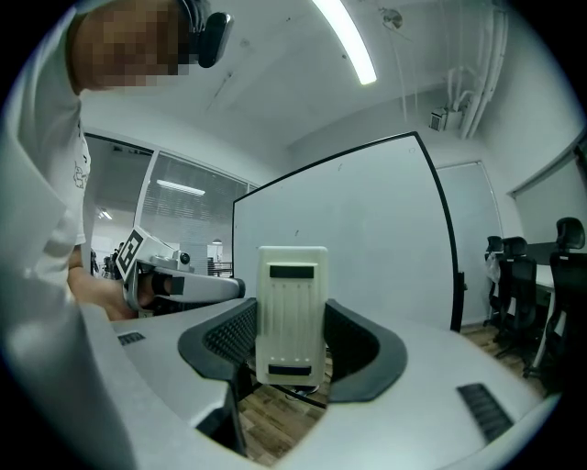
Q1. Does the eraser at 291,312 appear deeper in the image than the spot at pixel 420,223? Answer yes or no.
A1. no

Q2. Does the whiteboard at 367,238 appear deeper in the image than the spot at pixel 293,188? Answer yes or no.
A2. no

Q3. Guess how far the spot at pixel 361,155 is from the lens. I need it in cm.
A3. It's roughly 52.5 cm from the lens.

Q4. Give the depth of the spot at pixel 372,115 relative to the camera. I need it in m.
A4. Somewhere near 1.835 m.

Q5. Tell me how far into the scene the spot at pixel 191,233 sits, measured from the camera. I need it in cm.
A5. Around 136.0 cm.

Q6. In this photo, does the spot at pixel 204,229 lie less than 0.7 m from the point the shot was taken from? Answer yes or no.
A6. no

